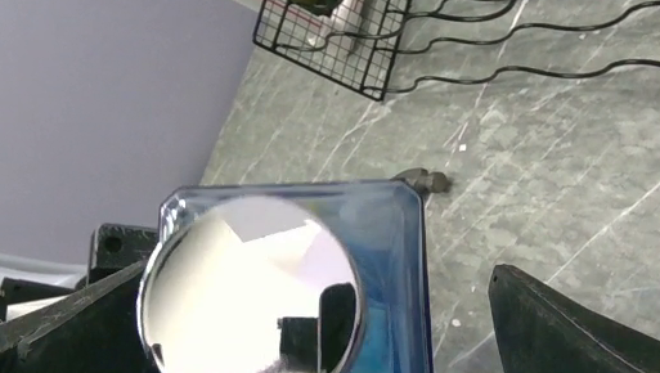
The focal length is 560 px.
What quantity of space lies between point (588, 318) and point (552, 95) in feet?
1.112

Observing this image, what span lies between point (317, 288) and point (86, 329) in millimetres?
44

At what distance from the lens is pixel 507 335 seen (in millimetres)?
128

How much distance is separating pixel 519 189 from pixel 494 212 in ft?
0.083

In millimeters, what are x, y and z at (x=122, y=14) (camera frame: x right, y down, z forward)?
(-290, -240, 796)

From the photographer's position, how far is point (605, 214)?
34.4 cm

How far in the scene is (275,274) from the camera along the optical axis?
0.369ft

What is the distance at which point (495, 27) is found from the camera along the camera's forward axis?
46.8 centimetres

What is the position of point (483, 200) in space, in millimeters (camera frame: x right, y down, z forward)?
(118, 11, 428)

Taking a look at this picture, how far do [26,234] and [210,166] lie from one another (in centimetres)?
28.4

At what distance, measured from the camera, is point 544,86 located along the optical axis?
1.347 feet

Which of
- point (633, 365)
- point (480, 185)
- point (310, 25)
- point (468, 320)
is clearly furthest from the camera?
point (310, 25)

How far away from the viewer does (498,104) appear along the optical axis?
44.2 centimetres

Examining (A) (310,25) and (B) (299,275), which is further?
(A) (310,25)

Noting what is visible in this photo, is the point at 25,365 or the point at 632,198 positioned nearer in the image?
the point at 25,365

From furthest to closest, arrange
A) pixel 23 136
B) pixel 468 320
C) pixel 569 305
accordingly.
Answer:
pixel 23 136 → pixel 468 320 → pixel 569 305

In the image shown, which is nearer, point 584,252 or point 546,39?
point 584,252

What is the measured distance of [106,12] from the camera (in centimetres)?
78.5

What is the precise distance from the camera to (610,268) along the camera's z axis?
0.331m

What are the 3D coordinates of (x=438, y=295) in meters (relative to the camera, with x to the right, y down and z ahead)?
(0.085, 0.086, 0.437)

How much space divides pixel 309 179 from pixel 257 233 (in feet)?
1.722

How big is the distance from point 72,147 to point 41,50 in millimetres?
138

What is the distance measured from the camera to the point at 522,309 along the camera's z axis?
0.118 metres
